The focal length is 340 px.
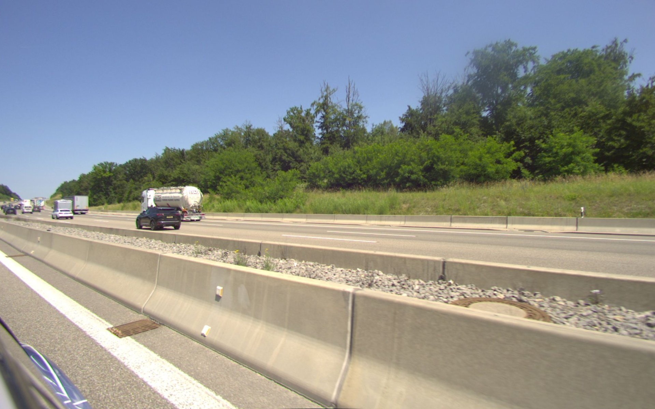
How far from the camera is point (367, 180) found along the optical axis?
4363cm

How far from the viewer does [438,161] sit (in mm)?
37651

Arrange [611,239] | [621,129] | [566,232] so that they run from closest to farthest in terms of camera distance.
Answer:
[611,239] < [566,232] < [621,129]

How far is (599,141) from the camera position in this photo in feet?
117

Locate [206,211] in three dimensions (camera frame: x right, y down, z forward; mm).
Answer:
(-12402, 826, 36451)

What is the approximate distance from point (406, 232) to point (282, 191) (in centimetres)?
2606

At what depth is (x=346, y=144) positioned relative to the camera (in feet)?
244

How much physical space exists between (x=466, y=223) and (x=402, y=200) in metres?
10.6

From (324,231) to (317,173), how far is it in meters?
28.3

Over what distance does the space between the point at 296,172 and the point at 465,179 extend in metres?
25.2

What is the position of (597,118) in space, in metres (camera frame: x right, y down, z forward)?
(29.69, -8.88, 36.70)

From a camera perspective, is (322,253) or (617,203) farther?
(617,203)

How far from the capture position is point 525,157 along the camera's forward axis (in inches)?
1488

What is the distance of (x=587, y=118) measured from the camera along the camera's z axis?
123 feet

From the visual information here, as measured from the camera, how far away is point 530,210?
78.7 ft

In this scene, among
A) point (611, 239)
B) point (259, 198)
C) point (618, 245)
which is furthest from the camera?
point (259, 198)

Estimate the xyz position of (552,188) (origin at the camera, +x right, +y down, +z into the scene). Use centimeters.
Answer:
(1792, -110, 2657)

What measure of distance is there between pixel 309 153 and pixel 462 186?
3281 centimetres

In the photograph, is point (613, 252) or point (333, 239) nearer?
point (613, 252)

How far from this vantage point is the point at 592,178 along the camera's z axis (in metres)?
27.3

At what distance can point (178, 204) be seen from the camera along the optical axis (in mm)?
37005

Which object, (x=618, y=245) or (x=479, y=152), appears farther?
(x=479, y=152)

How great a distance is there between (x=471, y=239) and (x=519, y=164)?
1071 inches
